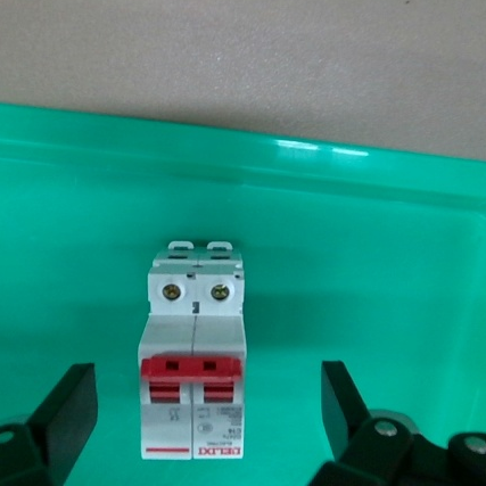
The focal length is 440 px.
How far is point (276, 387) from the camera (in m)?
0.22
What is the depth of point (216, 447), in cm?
14.8
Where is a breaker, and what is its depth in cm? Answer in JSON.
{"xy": [192, 348], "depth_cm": 14.2}
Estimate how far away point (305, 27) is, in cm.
18.2
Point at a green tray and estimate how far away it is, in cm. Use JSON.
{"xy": [425, 270], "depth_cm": 20.6}
